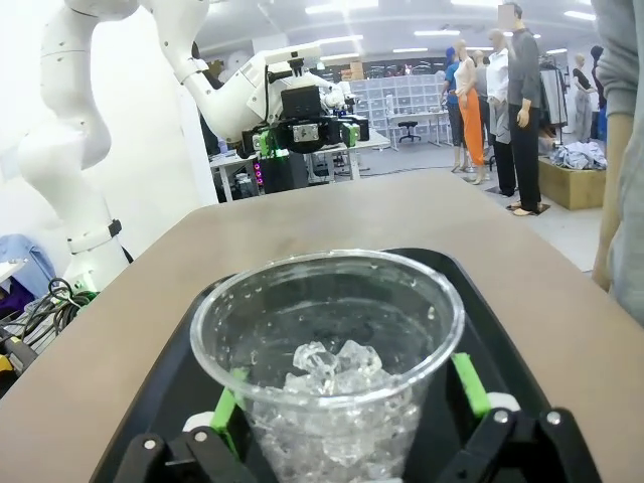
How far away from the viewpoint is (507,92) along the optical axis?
249.8 cm

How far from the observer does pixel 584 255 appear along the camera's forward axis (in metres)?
2.021

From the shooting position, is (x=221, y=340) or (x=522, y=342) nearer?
(x=221, y=340)

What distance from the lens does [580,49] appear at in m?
4.364

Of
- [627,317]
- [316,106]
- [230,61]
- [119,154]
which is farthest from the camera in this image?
[230,61]

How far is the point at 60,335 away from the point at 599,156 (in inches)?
158.17

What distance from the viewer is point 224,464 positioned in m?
0.081

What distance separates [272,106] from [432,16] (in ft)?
18.626

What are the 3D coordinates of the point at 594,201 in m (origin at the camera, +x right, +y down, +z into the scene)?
(2.563, -0.488, 2.692)

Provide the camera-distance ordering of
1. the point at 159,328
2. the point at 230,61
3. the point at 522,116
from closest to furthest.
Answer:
the point at 159,328 → the point at 522,116 → the point at 230,61

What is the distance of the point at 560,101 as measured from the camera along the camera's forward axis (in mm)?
3329

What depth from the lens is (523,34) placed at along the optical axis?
2.109 m

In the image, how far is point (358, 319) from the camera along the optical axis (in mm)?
144

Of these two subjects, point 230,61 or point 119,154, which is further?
point 230,61

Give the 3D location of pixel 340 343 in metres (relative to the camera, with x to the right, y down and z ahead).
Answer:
(0.008, 0.037, 0.146)

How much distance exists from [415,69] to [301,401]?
6.085 m

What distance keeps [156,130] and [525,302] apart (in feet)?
5.346

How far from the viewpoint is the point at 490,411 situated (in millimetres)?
94

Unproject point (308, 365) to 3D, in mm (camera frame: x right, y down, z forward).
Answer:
(-6, 46, 142)

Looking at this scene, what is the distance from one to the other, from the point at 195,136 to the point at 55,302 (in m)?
1.250

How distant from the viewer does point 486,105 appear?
11.490 feet

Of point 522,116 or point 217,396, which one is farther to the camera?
point 522,116

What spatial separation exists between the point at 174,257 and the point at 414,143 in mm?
5748
